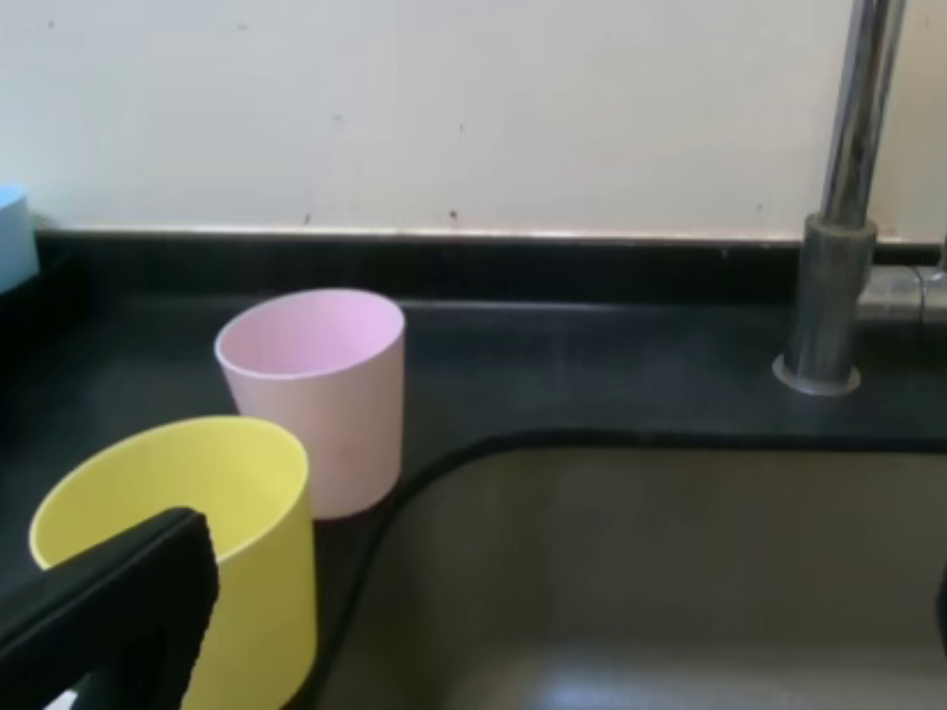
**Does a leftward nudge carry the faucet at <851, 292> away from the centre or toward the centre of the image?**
Toward the centre.

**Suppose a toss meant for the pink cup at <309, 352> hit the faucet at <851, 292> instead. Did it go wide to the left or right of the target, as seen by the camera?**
Right.

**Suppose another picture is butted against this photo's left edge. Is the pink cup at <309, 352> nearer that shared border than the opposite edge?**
Yes.

